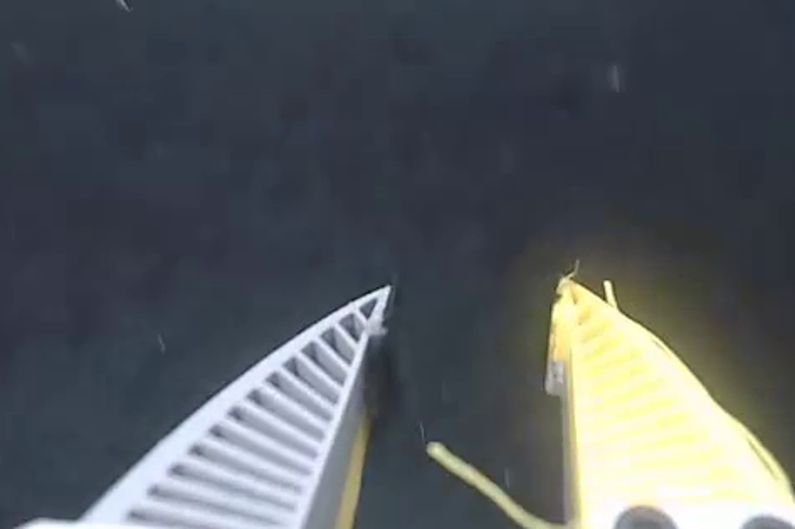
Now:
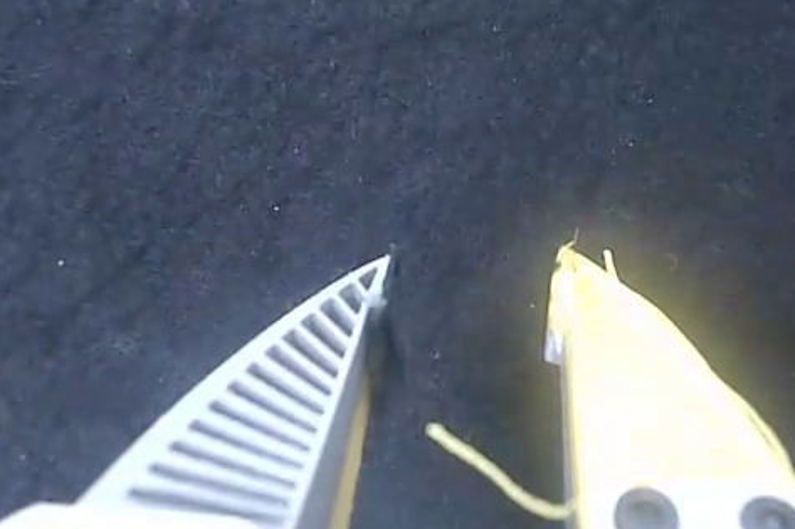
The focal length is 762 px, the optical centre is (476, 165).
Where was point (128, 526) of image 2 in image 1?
on the gripper
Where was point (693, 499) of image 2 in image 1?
on the gripper
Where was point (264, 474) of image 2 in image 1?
on the gripper
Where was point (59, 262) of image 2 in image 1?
hidden
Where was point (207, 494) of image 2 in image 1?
on the gripper
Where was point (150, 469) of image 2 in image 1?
on the gripper
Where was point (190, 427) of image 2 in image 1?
on the gripper
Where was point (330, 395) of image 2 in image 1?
on the gripper
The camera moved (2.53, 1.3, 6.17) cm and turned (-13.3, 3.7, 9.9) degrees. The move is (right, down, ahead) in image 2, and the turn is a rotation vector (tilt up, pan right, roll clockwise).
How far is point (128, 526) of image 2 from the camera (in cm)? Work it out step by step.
Same point in image 1: it moves with the camera, so can't triangulate
Depth ≈ 7.3 cm
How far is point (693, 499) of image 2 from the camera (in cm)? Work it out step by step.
Same point in image 1: it moves with the camera, so can't triangulate
Depth ≈ 7.8 cm
